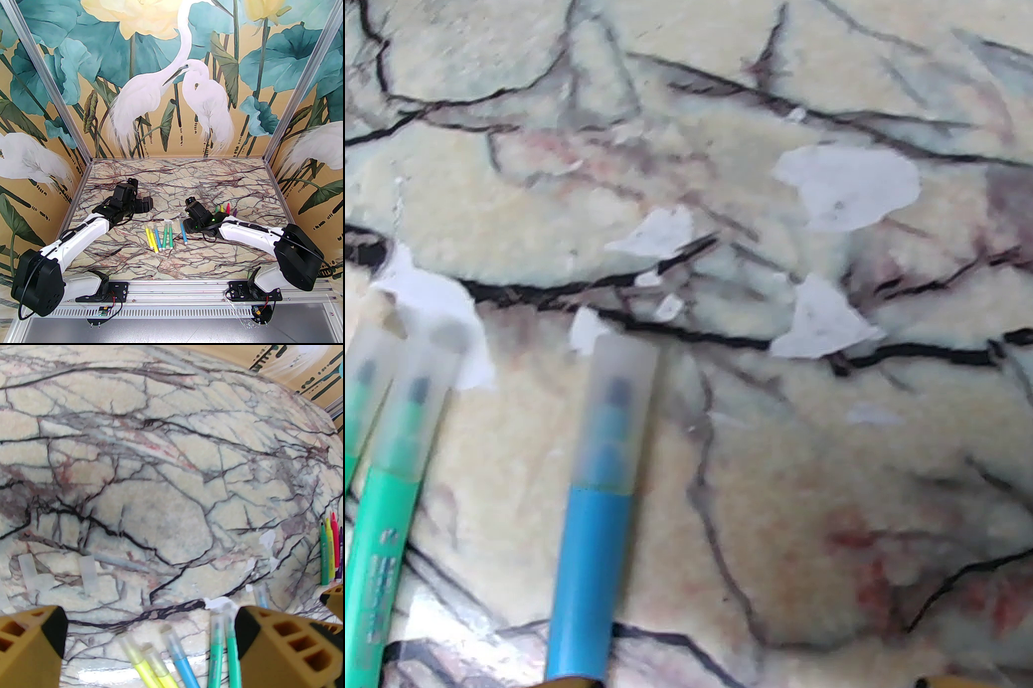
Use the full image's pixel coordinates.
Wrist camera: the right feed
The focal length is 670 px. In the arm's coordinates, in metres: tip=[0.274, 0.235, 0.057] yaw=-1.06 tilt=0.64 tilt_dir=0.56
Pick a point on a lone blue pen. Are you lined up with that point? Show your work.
Lone blue pen: at (591, 531)
Where the gripper would land if it went straight down: (783, 579)
Gap right in the image ≈ -0.044 m
Gap up in the image ≈ 0.012 m
Image right, in the arm's axes = (cos(yaw), sin(yaw)) = (cos(-1.06), sin(-1.06)) = (0.489, -0.872)
Image up, in the arm's axes = (-sin(yaw), cos(yaw)) = (0.872, 0.489)
Move = gap right · image right + gap up · image up = -0.044 · (0.489, -0.872) + 0.012 · (0.872, 0.489) = (-0.011, 0.044) m
Target = tip + move = (0.274, 0.235) + (-0.011, 0.044) = (0.263, 0.279) m
Length of the move = √((-0.011)² + 0.044²) = 0.045 m
Lined up (within 0.02 m)? 0.045 ≥ 0.02, so no
